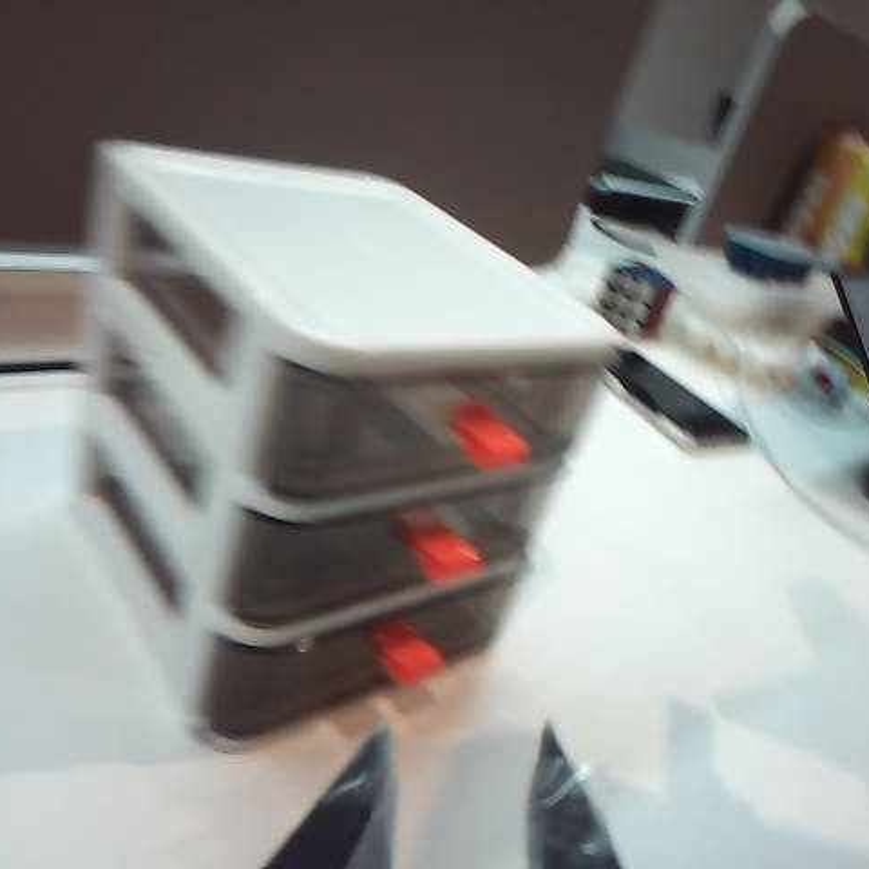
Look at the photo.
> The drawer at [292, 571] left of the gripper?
Yes
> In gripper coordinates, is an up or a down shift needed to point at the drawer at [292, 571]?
Down
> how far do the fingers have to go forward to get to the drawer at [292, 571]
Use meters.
0.141 meters
